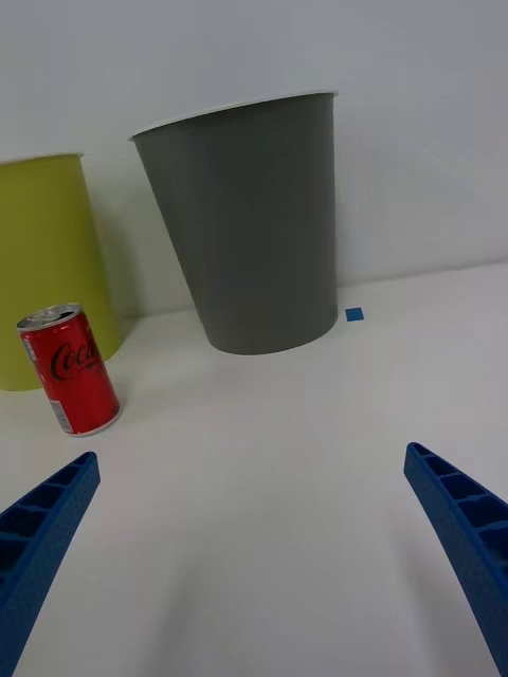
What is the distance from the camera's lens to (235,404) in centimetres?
36.0

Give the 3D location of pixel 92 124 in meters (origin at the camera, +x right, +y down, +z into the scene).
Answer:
(-0.200, -0.269, 0.514)

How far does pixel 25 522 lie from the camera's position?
0.393 ft

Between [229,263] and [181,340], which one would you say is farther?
[181,340]

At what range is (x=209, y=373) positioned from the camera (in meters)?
0.420

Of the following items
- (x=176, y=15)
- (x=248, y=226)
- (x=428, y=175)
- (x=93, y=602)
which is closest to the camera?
(x=93, y=602)

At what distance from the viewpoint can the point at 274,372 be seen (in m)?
0.398

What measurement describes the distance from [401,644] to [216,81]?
541 millimetres

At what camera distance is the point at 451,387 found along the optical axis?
0.325m

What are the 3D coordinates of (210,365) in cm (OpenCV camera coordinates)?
(-4.5, 2.7, 43.7)

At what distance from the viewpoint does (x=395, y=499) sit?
23.8 centimetres

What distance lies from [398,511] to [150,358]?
1.084ft

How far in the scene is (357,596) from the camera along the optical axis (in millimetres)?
192

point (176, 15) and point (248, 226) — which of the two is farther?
point (176, 15)

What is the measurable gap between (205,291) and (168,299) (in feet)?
0.669

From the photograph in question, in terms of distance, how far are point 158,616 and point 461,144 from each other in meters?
0.564

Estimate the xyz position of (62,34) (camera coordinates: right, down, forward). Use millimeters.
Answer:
(-219, -353, 476)

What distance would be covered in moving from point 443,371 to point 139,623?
0.931 ft

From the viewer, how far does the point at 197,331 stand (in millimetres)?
533

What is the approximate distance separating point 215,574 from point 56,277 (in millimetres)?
343

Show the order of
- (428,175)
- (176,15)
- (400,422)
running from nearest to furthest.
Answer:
1. (400,422)
2. (176,15)
3. (428,175)

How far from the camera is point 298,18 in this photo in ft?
1.484
